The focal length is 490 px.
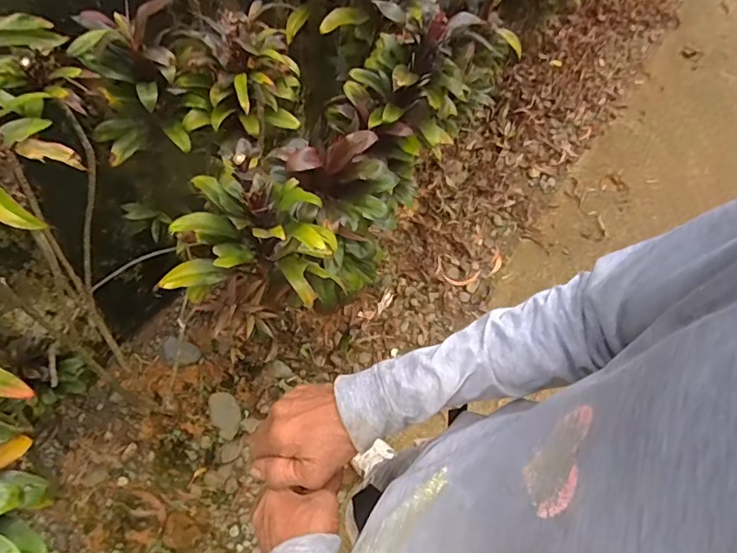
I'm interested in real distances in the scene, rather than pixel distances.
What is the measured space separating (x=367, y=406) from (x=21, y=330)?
93.0 centimetres

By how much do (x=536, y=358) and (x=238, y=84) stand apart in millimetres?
449

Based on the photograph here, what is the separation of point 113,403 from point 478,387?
1.220m

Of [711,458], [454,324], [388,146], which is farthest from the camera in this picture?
[454,324]

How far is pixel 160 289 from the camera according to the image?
1.852 feet

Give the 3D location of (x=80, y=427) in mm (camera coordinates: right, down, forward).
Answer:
(-761, 399, 1295)

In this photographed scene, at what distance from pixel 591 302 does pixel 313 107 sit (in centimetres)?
134.0

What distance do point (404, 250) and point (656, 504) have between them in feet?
4.981

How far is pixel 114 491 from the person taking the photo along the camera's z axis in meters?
1.215

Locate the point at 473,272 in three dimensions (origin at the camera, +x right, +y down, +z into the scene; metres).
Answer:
(0.374, -0.014, 1.765)

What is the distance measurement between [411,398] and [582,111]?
8.142 ft

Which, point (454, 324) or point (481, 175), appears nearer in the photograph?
point (454, 324)

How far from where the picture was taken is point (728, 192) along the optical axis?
229.5 cm

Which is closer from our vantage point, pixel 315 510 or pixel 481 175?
pixel 315 510

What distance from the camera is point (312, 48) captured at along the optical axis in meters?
1.355

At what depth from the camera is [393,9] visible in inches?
26.58

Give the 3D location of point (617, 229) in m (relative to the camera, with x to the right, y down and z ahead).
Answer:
(1.015, -0.192, 2.021)

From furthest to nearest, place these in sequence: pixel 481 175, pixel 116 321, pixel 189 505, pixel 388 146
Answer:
pixel 481 175 → pixel 116 321 → pixel 189 505 → pixel 388 146

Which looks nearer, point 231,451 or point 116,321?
point 231,451

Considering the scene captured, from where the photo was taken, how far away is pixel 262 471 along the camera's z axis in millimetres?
425

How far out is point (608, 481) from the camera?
8.23 inches

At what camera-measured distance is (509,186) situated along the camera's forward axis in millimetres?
2049

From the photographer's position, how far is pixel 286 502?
0.417 meters
